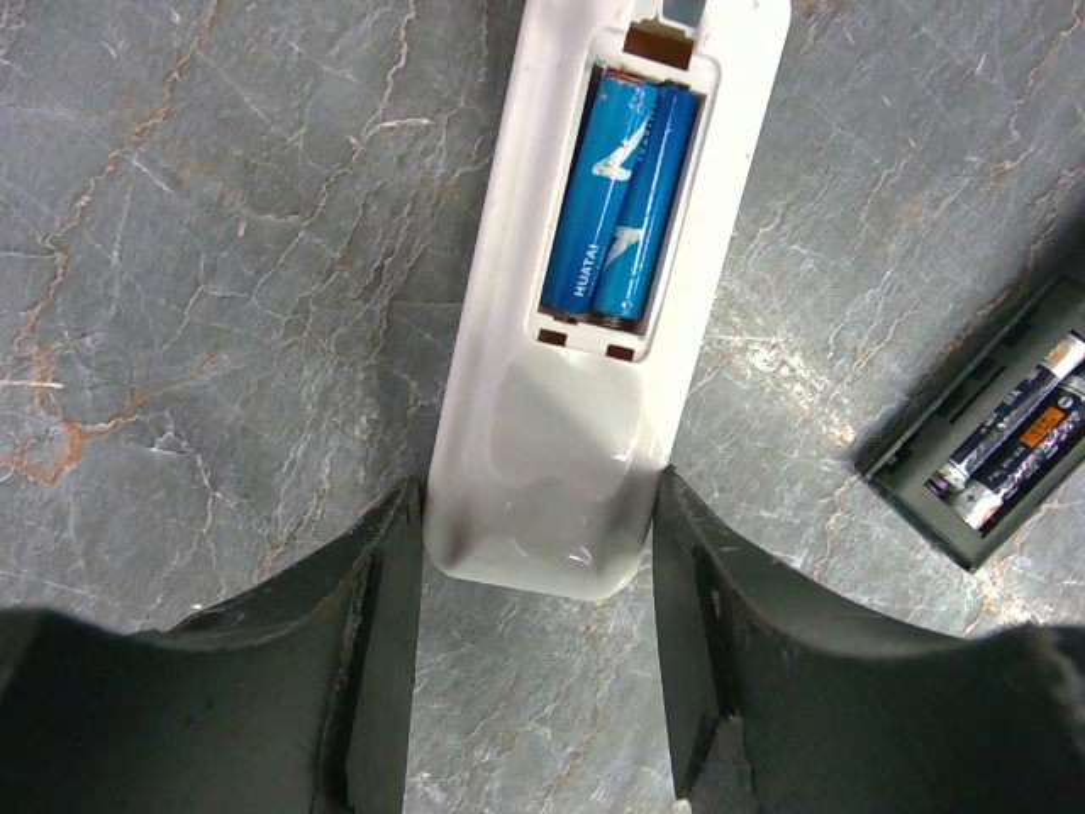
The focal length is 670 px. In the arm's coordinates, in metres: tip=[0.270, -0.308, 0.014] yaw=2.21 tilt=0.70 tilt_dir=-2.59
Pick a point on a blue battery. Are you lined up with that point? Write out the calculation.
Blue battery: at (619, 117)
Where the gripper would land if it went straight down: (542, 495)
Gap right in the image: about 0.014 m
Gap up in the image: about 0.076 m
Image right, in the arm's axes = (cos(yaw), sin(yaw)) = (cos(2.21), sin(2.21)) = (-0.597, 0.803)
Image up, in the arm's axes = (-sin(yaw), cos(yaw)) = (-0.803, -0.597)
Move = gap right * image right + gap up * image up = 0.014 * (-0.597, 0.803) + 0.076 * (-0.803, -0.597) = (-0.069, -0.034) m
New position = tip + move = (0.270, -0.308) + (-0.069, -0.034) = (0.201, -0.342) m
Distance to move = sqrt((-0.069)^2 + (-0.034)^2) = 0.077 m
Lined up (within 0.02 m)? 0.077 >= 0.02, so no
